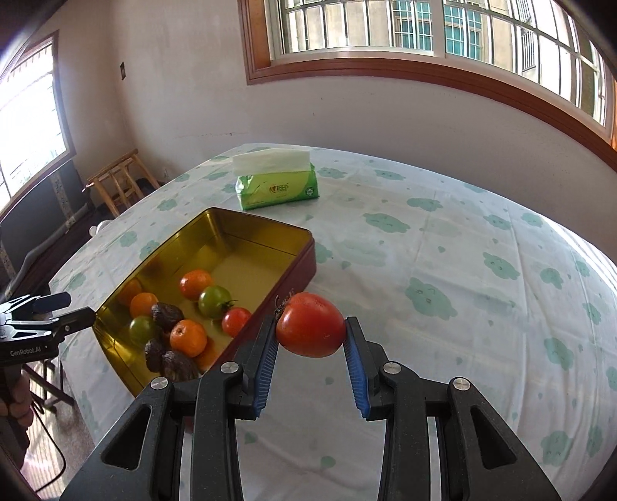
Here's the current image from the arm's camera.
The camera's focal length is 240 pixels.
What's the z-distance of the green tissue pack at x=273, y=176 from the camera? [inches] 14.5 inches
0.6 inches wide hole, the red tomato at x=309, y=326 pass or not no
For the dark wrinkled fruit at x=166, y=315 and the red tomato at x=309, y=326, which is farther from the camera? the dark wrinkled fruit
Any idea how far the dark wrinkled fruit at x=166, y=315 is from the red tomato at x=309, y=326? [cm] 18.3 centimetres
